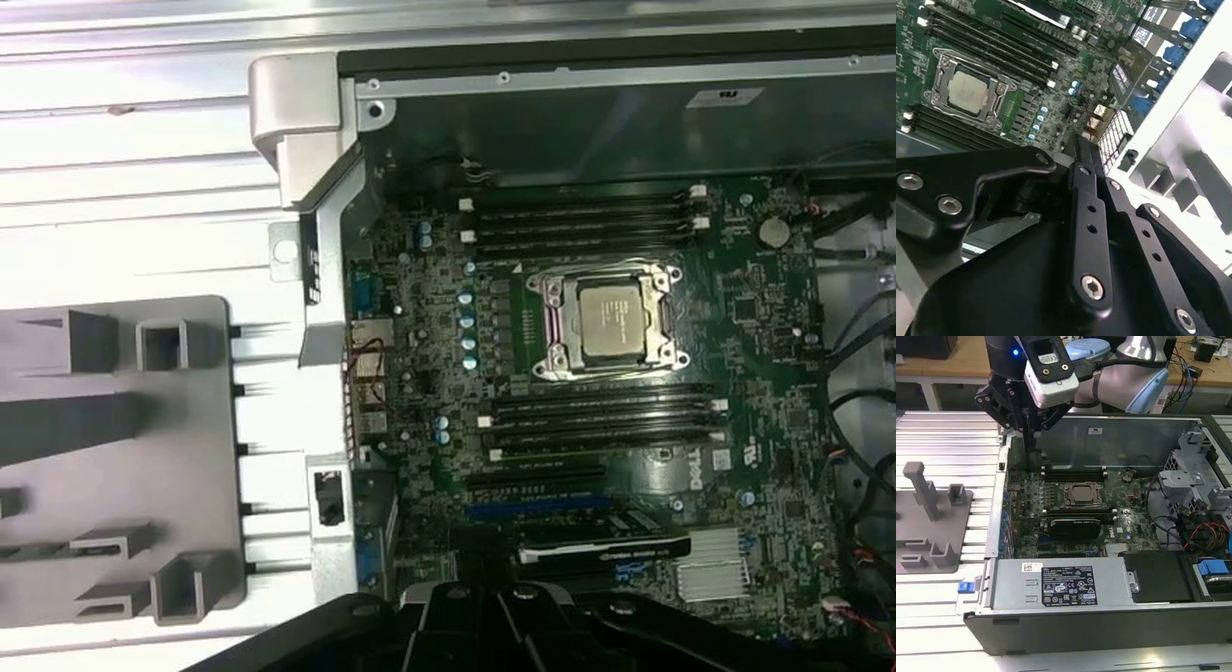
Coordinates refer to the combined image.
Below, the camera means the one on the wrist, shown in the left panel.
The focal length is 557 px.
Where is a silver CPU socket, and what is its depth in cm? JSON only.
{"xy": [610, 323], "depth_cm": 35.2}
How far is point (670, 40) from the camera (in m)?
0.213
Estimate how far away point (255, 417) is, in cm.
37.2
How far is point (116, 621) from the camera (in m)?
0.365
